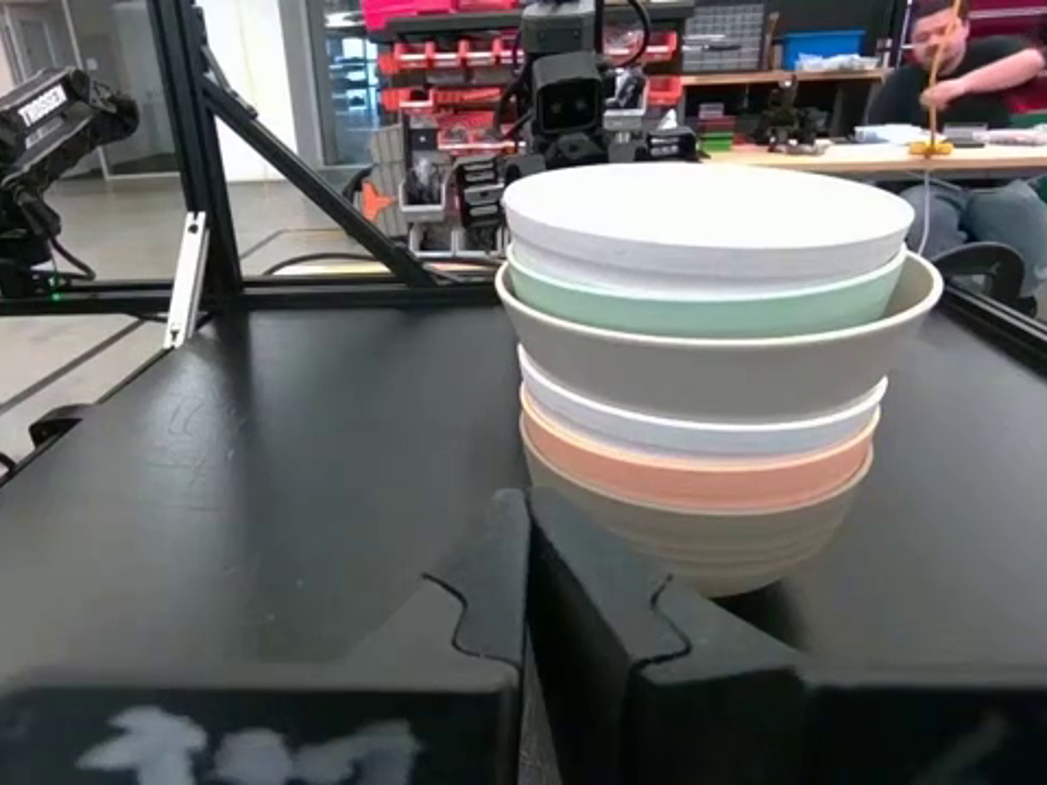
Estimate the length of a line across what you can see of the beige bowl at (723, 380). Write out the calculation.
Actual span ≈ 13.4 cm
Edge pixels: (523, 347), (909, 337)
Span in the image = √((909 − 523)² + (347 − 337)²) = 386 px
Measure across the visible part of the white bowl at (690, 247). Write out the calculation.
Actual span ≈ 13.1 cm
Edge pixels: (511, 230), (906, 230)
Span in the image = 906 − 511 = 395 px
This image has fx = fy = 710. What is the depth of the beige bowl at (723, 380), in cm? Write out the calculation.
Depth = focal length × actual span / span in the image = 710 × 13.4 / 386 = 24.6 cm
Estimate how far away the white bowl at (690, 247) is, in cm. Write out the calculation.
Depth = focal length × actual span / span in the image = 710 × 13.1 / 395 = 23.5 cm
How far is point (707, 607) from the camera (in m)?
0.067
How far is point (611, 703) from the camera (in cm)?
6.5
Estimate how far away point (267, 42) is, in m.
4.757
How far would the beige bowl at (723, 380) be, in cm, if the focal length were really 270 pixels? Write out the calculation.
Depth = focal length × actual span / span in the image = 270 × 13.4 / 386 = 9.4 cm
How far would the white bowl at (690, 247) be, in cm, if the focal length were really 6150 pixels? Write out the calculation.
Depth = focal length × actual span / span in the image = 6150 × 13.1 / 395 = 204.0 cm
